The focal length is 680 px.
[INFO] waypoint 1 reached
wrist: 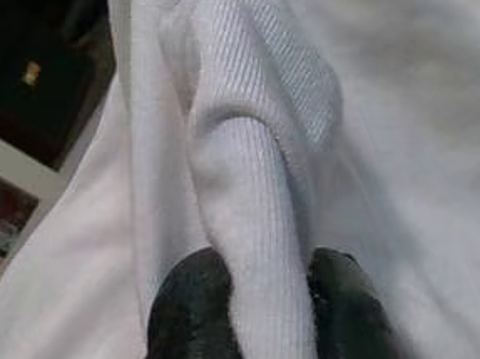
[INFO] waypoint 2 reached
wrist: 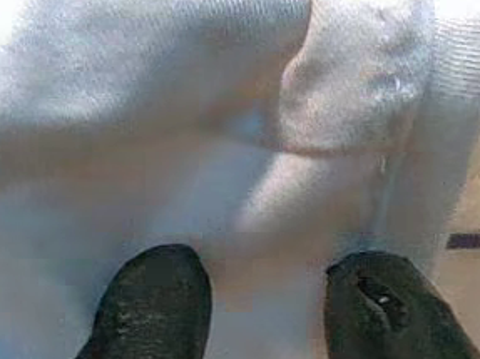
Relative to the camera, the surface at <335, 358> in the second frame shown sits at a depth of 8.9 centimetres.
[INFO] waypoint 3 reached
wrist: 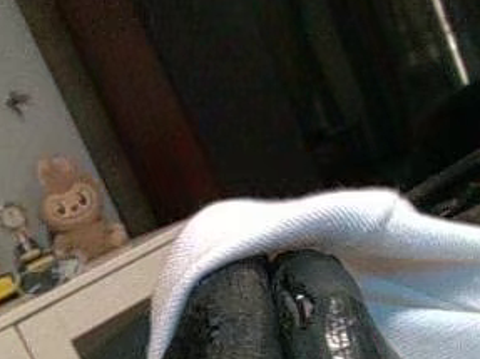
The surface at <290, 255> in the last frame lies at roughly 8.9 centimetres from the camera.
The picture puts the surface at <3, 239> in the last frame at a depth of 131.8 centimetres.
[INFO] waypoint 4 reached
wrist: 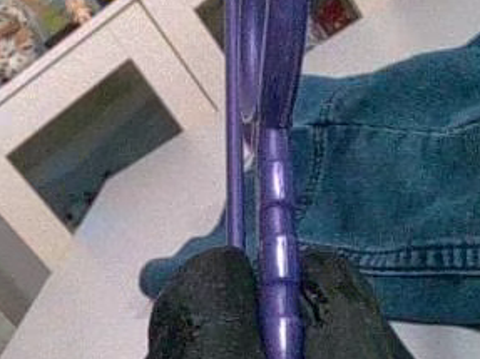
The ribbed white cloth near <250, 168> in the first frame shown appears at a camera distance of 7.9 centimetres.
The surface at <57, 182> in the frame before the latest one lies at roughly 136.8 centimetres from the camera.
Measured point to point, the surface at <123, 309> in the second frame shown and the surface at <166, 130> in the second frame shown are 2.8 centimetres apart.
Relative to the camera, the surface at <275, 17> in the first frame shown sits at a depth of 10.2 centimetres.
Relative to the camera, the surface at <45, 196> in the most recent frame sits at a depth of 104.5 centimetres.
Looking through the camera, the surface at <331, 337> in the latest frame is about 7.2 centimetres away.
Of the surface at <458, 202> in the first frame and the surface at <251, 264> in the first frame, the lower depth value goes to the surface at <251, 264> in the first frame.
